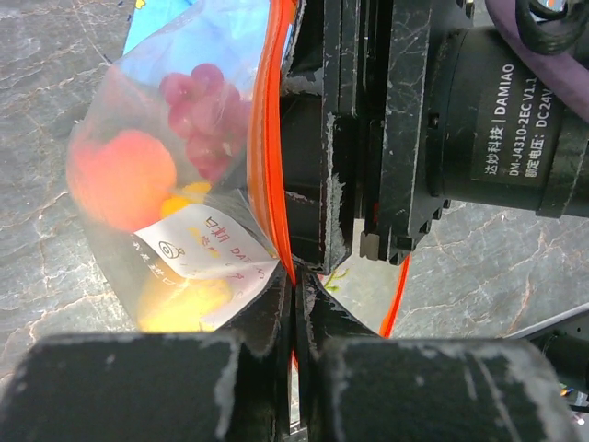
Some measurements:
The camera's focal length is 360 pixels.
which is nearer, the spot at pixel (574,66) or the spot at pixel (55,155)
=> spot at pixel (574,66)
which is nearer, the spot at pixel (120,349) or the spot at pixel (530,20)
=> spot at pixel (120,349)
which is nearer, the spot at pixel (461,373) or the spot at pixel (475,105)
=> spot at pixel (461,373)
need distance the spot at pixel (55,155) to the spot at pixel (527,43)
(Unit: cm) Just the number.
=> 33.9
